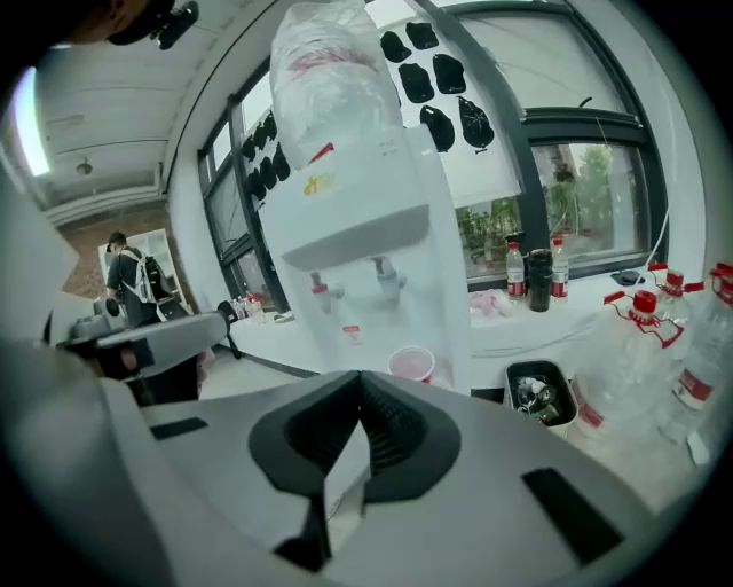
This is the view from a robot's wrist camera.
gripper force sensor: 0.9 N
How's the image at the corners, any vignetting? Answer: Yes, dark fisheye corners
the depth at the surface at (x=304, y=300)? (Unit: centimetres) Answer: 31.1cm
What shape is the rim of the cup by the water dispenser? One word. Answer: Round
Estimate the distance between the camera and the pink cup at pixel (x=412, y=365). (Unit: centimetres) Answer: 29.2cm
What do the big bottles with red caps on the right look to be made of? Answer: Clear plastic
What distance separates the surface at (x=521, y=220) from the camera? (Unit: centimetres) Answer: 57.4cm
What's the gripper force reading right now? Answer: The gripper force sensor reads 0.9 N.
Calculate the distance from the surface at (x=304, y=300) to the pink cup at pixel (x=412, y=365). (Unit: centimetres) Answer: 23.2cm
